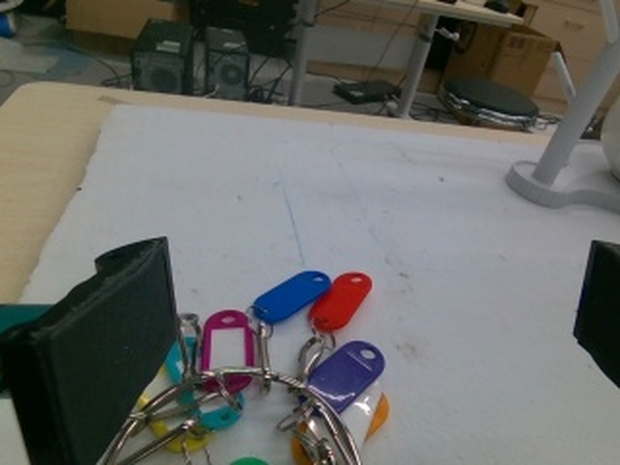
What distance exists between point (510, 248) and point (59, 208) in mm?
310

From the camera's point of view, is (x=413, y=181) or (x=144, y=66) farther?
(x=144, y=66)

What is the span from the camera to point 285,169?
329 mm

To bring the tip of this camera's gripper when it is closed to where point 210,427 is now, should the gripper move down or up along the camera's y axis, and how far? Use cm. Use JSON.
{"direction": "down", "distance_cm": 6.5}

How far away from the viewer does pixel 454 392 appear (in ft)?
0.634

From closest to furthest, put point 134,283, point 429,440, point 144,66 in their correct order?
point 134,283 → point 429,440 → point 144,66

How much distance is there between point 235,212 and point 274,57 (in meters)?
2.169

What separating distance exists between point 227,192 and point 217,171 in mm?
29

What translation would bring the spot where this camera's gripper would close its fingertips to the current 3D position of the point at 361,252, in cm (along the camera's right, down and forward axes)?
(1.6, 0.7, 15.2)

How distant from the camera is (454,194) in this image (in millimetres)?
346

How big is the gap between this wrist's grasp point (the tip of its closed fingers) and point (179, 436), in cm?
10.1

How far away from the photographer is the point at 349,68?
231.4 cm

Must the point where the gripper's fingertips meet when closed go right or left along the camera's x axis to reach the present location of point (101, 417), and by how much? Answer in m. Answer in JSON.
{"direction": "left", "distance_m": 0.046}

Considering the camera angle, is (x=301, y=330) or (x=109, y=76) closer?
(x=301, y=330)

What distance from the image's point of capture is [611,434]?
188 mm

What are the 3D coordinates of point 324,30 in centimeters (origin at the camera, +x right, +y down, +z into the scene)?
(7.9, -106.7, 219.6)

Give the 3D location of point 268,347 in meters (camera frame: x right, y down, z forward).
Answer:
(-0.019, 0.053, 0.195)

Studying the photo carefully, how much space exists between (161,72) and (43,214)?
4.376ft

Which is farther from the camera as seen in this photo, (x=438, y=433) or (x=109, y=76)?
(x=109, y=76)

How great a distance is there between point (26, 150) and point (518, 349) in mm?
366

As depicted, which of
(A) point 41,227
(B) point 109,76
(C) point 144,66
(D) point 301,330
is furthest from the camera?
(B) point 109,76

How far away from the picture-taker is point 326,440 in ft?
0.492

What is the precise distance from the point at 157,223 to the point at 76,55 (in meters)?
2.544

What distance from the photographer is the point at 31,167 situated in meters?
0.310

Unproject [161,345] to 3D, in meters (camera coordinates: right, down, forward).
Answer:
(-0.028, 0.021, 0.080)

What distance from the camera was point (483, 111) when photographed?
1.280m

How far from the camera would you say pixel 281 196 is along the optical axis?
0.299 metres
